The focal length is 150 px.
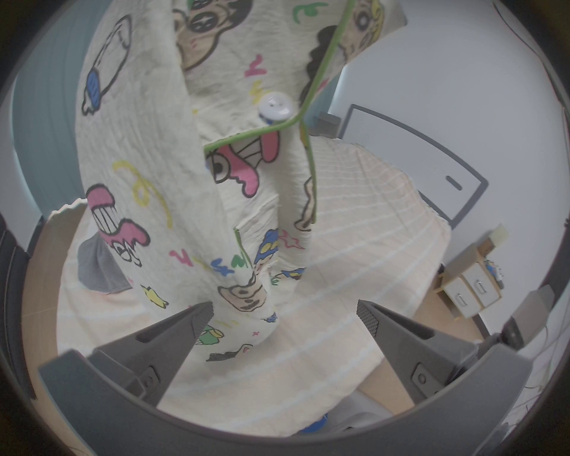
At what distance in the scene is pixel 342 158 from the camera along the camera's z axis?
1.031 meters

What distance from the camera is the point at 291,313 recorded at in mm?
268

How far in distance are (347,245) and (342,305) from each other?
183 millimetres

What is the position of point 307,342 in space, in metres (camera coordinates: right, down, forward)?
(0.041, 0.205, 0.234)

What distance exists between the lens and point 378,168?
36.80 inches

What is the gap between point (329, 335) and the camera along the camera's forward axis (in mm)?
249

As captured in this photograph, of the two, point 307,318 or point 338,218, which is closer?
point 307,318

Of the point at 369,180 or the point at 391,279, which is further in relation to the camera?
the point at 369,180

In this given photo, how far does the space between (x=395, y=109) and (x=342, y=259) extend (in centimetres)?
154.3

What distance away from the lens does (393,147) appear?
1.104m

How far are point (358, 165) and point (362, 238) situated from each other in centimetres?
75.9

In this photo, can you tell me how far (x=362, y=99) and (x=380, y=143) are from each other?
54.9cm

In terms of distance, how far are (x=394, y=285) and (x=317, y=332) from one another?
271mm

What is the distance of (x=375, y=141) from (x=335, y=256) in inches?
57.03

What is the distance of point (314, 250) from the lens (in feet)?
1.269

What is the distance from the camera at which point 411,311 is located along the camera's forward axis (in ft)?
1.008

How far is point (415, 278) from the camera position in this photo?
0.386m

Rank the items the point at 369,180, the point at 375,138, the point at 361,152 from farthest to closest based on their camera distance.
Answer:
the point at 375,138
the point at 361,152
the point at 369,180

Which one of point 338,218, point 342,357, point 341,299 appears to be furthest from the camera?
point 338,218

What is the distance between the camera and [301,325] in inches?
10.03

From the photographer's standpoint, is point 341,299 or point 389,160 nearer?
point 341,299

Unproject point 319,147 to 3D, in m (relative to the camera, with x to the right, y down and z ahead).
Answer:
(0.279, -0.639, 1.123)

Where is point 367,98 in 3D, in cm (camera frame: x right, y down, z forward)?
(84.2, -131.3, 114.4)
